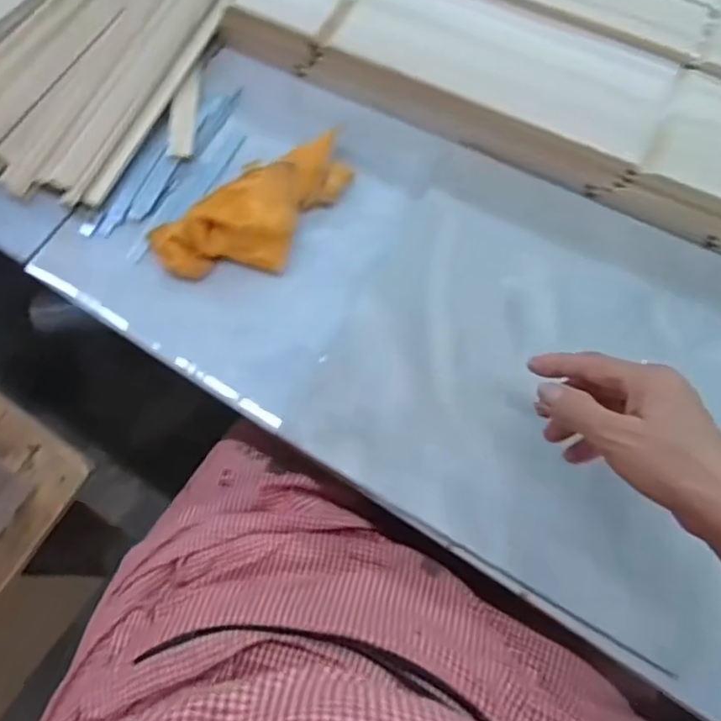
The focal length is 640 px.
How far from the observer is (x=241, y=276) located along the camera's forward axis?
52.0 centimetres

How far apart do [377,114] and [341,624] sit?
42.4 cm

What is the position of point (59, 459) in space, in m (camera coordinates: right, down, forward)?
(-0.344, 0.111, 0.696)

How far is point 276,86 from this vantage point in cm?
58.0

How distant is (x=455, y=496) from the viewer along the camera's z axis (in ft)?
1.550

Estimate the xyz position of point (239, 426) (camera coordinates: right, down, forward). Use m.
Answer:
(-0.114, 0.059, 0.582)

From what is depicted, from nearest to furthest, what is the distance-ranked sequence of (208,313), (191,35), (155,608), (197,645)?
(197,645)
(155,608)
(208,313)
(191,35)

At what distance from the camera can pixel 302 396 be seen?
0.492m

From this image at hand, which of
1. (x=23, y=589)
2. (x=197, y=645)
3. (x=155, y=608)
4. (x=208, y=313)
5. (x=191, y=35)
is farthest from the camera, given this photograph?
(x=23, y=589)

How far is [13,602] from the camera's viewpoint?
0.788 meters

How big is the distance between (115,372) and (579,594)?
1.066 metres

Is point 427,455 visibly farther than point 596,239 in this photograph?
No

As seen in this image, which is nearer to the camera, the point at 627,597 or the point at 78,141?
the point at 627,597

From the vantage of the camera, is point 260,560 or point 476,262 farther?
point 476,262

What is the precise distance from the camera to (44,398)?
4.086 ft

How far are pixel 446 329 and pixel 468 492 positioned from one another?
124 mm

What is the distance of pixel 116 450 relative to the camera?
1.332m

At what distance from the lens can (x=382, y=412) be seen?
49.2 cm

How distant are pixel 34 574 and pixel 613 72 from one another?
862 mm

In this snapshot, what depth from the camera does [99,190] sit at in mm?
527

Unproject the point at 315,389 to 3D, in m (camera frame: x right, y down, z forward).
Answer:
(-0.038, 0.021, 0.494)

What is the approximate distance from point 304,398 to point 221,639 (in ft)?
0.576

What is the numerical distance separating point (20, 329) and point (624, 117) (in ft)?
4.229
